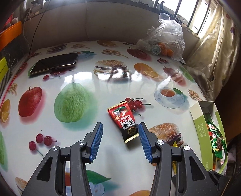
The camera is separated from the dark phone at <55, 62> by 20.3 cm.
Pixel <100, 112> and pixel <173, 41> differ in depth, and the closer of them is pixel <100, 112>.
From where the picture was taken, pixel <170, 72> is about 28.9 cm away.
Of pixel <120, 144> and pixel <66, 157>, the one farther from the camera is pixel <120, 144>.
Pixel <120, 35> sits 36.1 cm from the camera.
The distance between the lens and pixel <103, 46> is 30.1 cm.
